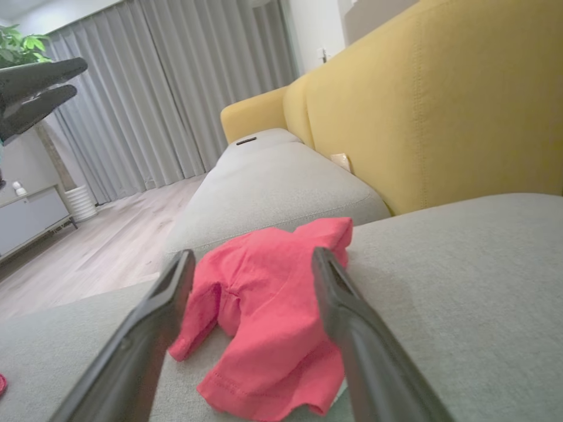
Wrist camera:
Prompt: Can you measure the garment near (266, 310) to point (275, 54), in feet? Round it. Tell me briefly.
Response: The distance separating the garment near (266, 310) and point (275, 54) is roughly 13ft.

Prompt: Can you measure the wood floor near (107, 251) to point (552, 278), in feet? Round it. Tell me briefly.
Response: The distance separating the wood floor near (107, 251) and point (552, 278) is roughly 7ft.

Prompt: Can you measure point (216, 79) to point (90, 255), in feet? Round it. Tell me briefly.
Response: The distance separating point (216, 79) and point (90, 255) is roughly 8ft.

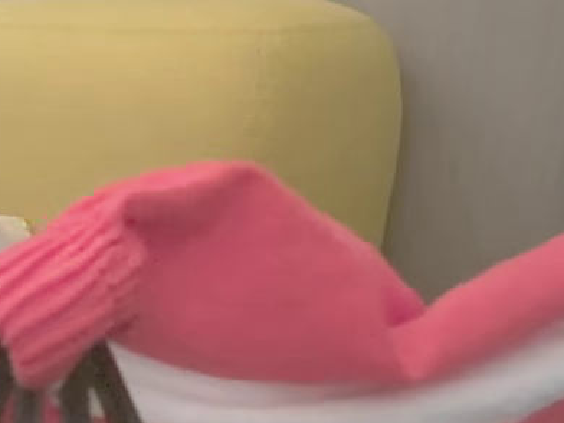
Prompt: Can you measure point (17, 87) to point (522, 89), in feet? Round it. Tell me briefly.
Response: The distance separating point (17, 87) and point (522, 89) is roughly 2ft.

